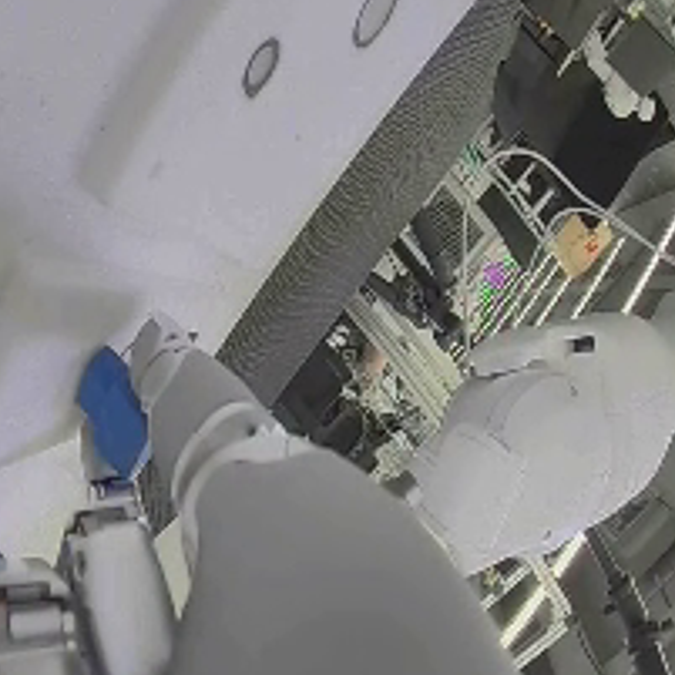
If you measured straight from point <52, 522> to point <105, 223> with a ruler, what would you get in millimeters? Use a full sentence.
The distance of point <52, 522> from point <105, 223> is about 140 mm.
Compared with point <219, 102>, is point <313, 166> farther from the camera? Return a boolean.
True
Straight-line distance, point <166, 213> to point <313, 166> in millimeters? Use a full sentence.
The actual distance between point <166, 213> and point <313, 166> is close to 83 mm.
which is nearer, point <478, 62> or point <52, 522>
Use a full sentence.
Of point <478, 62> and point <52, 522>, nearest the camera position is point <52, 522>.
